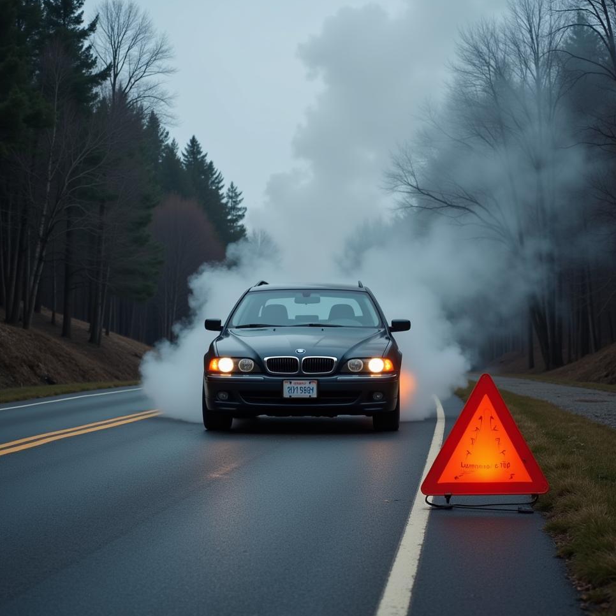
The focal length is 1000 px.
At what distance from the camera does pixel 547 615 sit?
13.8 ft

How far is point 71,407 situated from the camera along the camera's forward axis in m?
16.9

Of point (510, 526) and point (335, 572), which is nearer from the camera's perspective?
point (335, 572)

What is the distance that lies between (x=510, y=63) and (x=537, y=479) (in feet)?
121

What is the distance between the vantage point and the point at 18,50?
3529 centimetres

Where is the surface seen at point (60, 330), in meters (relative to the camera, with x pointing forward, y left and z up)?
(53.33, 13.25, -1.18)

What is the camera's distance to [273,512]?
6.63 meters

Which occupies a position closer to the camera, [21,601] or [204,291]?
[21,601]

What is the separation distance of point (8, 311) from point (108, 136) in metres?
8.61

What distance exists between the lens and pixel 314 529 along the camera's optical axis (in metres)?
6.09

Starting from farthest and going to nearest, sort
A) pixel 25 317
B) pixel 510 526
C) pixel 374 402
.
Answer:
pixel 25 317
pixel 374 402
pixel 510 526

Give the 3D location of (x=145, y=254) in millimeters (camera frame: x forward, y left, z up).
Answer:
(56169, 9149, 3038)

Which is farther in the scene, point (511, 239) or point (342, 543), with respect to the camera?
point (511, 239)

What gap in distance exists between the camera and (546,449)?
9.63 metres

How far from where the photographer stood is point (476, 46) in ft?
136

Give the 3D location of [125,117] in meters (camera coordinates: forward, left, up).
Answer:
(38.76, 7.09, 7.41)

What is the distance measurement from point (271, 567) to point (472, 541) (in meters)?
1.33

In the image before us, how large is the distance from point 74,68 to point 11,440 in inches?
1444

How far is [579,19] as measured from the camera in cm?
4763

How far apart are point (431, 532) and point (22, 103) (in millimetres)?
28528

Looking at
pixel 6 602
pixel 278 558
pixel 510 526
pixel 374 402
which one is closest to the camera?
pixel 6 602

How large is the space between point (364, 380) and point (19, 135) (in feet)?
83.4

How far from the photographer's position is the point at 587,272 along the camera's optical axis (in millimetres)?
50945
